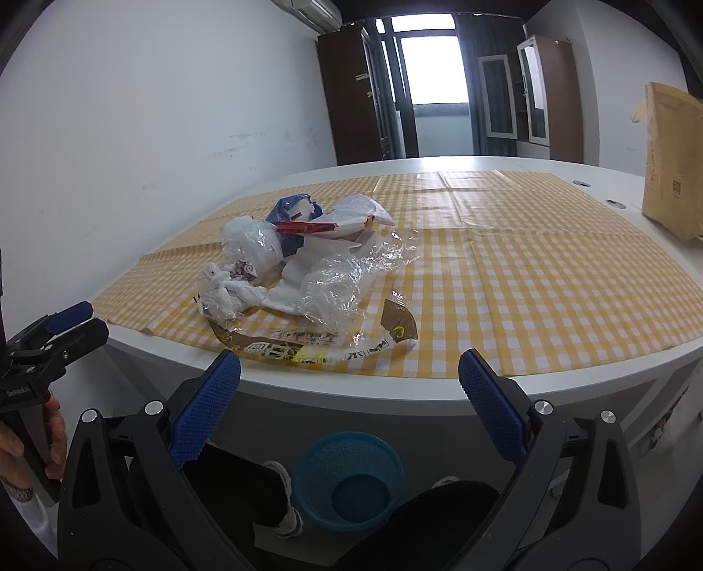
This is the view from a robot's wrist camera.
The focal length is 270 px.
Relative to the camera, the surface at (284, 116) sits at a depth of 149.4 centimeters.
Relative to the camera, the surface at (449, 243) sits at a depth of 35.4 centimeters.
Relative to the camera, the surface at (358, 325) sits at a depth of 24.7 centimeters.
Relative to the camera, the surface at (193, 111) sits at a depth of 80.7 centimeters.
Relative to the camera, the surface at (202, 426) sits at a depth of 7.3 centimeters.
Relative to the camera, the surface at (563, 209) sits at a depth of 41.1 centimeters.
